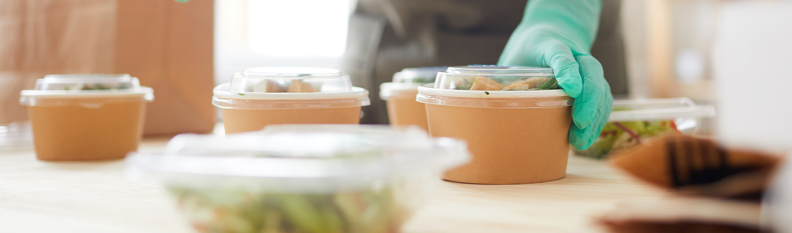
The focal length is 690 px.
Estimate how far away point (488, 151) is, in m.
0.611
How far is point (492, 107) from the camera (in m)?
0.596
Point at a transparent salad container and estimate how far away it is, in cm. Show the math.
Position in the image: (645, 123)
Edges: (572, 148), (714, 107)
Apparent size = sqrt((714 - 572)^2 + (148 - 107)^2) = 148 px
Real size: about 16.6 cm
Distance from the camera = focal length * real size / apparent size = 690 * 16.6 / 148 = 77.4 cm
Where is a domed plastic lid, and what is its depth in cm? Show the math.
Position in the image: (302, 155)
Edges: (126, 160), (466, 151)
Apparent size = sqrt((466 - 126)^2 + (160 - 151)^2) = 340 px
Real size: about 19.4 cm
Distance from the camera = focal length * real size / apparent size = 690 * 19.4 / 340 = 39.4 cm
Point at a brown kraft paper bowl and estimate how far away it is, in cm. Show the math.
Position in the image: (505, 135)
Edges: (428, 123), (568, 145)
Apparent size = sqrt((568 - 428)^2 + (145 - 123)^2) = 142 px
Real size: about 12.5 cm
Distance from the camera = focal length * real size / apparent size = 690 * 12.5 / 142 = 60.7 cm
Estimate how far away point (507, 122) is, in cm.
60.0
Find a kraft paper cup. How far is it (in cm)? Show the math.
Position in the image: (288, 97)
Edges: (212, 101), (368, 96)
Apparent size = sqrt((368 - 212)^2 + (101 - 96)^2) = 156 px
Real size: about 15.3 cm
Distance from the camera = focal length * real size / apparent size = 690 * 15.3 / 156 = 67.7 cm
